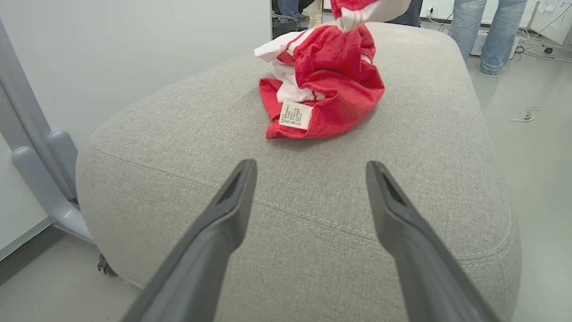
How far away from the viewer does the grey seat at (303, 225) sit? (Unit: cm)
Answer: 24.6
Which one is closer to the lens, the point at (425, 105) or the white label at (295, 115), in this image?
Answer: white label at (295, 115)
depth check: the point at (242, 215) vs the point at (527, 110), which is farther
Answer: point at (527, 110)
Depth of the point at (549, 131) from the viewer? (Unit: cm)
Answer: 103.2
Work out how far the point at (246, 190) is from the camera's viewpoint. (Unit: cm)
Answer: 9.0
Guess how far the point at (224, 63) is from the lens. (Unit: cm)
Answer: 53.0
